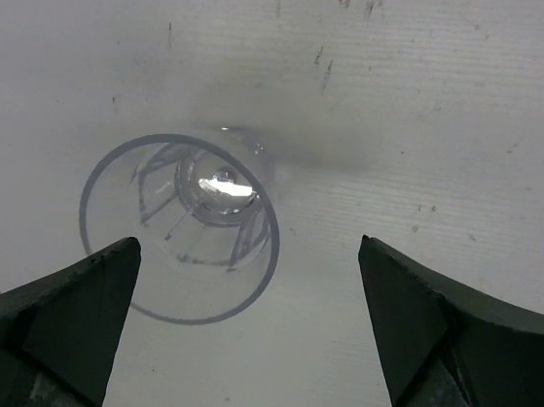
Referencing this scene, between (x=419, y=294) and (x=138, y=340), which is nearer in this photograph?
(x=419, y=294)

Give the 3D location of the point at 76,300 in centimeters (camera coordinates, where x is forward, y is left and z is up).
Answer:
(10.0, 5.2, -2.6)

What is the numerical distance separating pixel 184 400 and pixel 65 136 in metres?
0.221

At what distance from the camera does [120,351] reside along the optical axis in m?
0.295

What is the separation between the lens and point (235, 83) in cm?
21.7

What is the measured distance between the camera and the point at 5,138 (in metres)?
0.248

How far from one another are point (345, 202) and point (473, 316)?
0.158 metres

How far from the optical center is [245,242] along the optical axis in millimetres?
249

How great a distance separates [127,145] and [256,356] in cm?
17.4

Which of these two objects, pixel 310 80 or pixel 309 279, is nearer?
pixel 310 80

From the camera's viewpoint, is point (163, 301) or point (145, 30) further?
point (163, 301)

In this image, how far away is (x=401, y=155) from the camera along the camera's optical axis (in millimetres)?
219

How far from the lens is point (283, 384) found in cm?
28.4

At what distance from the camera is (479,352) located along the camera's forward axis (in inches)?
2.79

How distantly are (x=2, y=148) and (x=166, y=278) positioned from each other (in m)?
0.141

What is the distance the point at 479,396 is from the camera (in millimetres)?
72

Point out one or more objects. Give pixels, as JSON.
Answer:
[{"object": "clear ribbed glass", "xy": [183, 227]}]

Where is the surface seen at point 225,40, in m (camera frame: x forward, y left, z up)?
(0.210, 0.026, 0.091)
